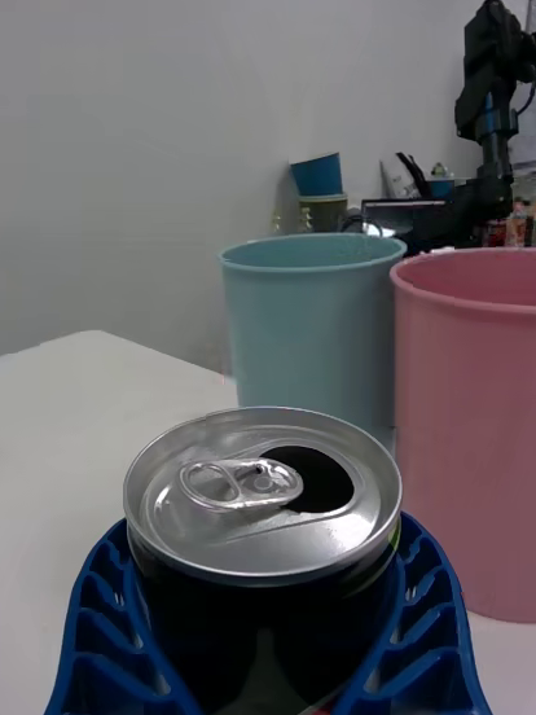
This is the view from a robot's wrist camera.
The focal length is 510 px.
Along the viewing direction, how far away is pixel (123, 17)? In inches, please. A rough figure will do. about 55 in
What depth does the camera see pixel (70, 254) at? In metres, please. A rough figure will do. about 1.44 m
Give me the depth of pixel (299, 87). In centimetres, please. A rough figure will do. about 196 cm
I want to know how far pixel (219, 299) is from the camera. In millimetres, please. about 1905 mm
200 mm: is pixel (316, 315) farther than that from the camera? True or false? true
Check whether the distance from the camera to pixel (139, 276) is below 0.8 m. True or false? false
